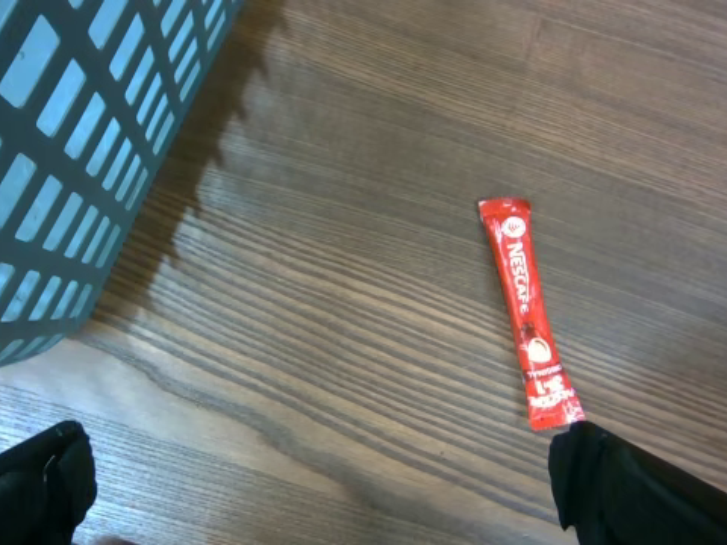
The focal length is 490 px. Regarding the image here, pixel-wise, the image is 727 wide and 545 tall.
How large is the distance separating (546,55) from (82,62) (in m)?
0.320

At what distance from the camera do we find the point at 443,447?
31.9 cm

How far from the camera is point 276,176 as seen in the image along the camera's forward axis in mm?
331

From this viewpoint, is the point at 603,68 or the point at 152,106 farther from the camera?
the point at 603,68

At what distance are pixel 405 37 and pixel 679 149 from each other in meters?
0.216

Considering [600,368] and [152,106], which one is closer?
[152,106]

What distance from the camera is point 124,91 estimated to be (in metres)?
0.209

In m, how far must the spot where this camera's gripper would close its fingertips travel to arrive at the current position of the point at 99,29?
0.166

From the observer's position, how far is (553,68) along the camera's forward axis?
0.368 meters

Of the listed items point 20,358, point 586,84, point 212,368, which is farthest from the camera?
point 586,84

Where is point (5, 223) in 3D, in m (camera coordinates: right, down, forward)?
(-0.127, -0.017, 0.164)

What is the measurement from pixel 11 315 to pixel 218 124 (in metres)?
0.185

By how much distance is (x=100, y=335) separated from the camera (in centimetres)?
30.2

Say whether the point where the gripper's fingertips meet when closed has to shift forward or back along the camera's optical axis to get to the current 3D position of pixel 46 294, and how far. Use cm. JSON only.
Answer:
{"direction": "forward", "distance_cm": 12.7}

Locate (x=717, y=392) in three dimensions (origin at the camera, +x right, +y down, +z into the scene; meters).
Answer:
(0.240, 0.082, 0.348)

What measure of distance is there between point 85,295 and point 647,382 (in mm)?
365

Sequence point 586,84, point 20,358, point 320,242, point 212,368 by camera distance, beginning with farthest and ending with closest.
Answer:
point 586,84, point 320,242, point 212,368, point 20,358

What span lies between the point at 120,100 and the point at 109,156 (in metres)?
0.030

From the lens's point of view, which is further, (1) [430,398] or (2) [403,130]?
(2) [403,130]

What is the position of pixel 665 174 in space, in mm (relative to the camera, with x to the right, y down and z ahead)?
(217, -70, 367)

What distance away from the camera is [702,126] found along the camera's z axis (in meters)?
0.376

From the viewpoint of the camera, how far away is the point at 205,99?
1.088ft

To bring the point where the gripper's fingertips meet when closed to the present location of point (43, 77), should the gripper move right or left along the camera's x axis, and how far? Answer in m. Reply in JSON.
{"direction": "left", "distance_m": 0.095}

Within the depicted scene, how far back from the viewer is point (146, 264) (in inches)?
12.26

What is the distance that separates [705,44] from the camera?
1.270 feet

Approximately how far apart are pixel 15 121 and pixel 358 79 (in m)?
0.245

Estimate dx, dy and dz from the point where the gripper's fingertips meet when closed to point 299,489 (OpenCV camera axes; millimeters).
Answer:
(-33, 102, 210)
